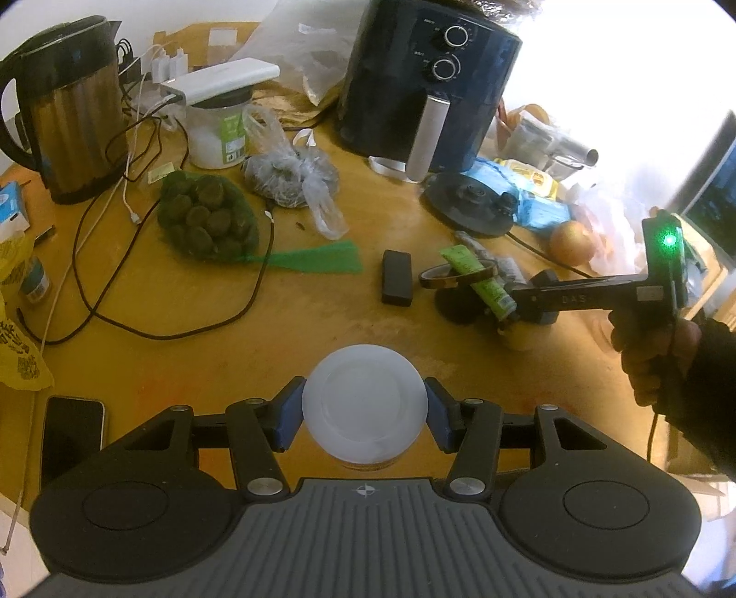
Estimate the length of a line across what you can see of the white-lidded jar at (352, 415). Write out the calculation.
Real span ≈ 4.9 cm
Edges: (321, 448), (408, 360)
Span in the image = sqrt((408 - 321)^2 + (448 - 360)^2) = 124 px
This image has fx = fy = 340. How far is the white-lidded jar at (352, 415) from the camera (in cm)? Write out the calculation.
Depth = focal length * real span / span in the image = 340 * 4.9 / 124 = 13.4 cm
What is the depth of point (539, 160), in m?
0.553
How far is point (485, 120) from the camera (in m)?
0.473
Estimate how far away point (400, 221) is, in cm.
45.6
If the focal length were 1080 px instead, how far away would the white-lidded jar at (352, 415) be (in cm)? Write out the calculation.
Depth = focal length * real span / span in the image = 1080 * 4.9 / 124 = 42.7 cm
